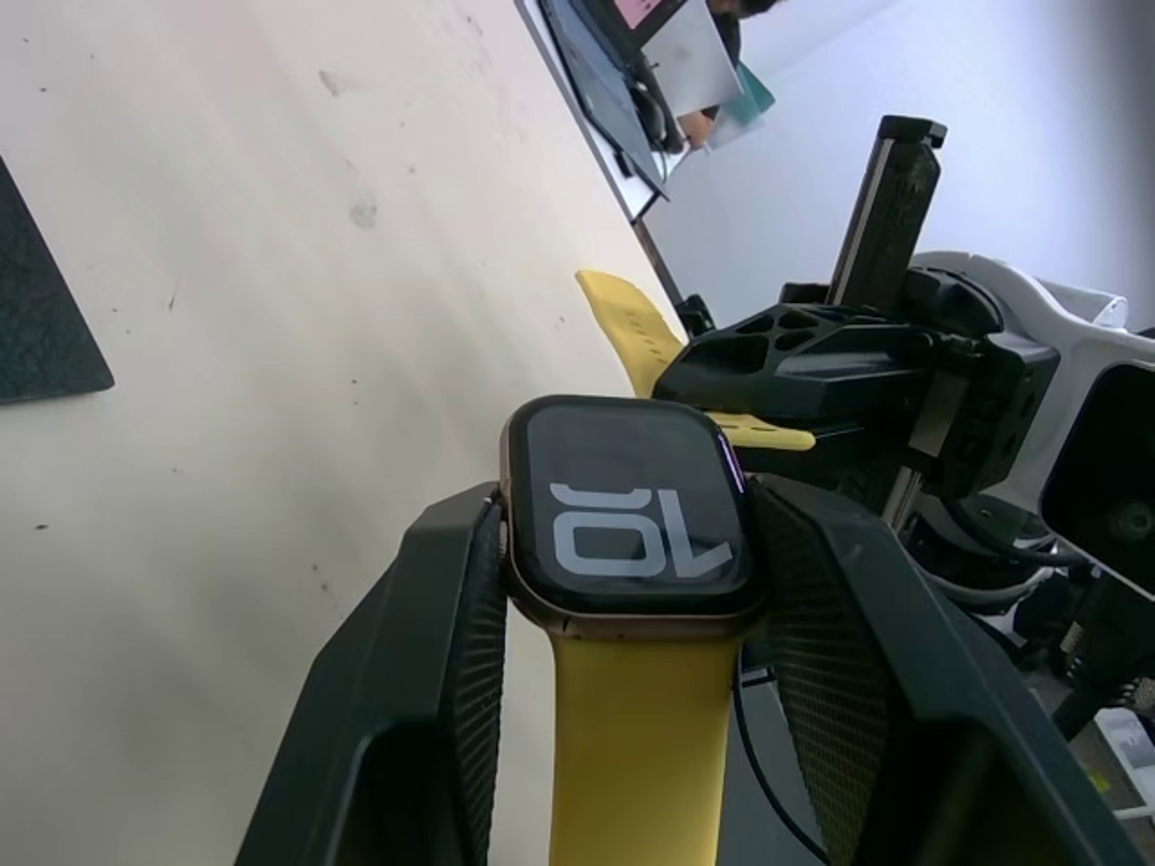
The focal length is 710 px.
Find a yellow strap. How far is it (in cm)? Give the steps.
Location: (643, 708)
Edge pixels: (554, 750), (724, 753)
Span in pixels = √((724 − 554)² + (753 − 750)²) = 170 px
Physical span ≈ 2.2 cm
Distance from the camera = focal length × physical span ÷ span in pixels = 710 × 2.2 ÷ 170 = 9.2 cm
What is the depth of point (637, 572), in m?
0.087
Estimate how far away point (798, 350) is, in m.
0.136
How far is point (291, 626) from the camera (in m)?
0.150
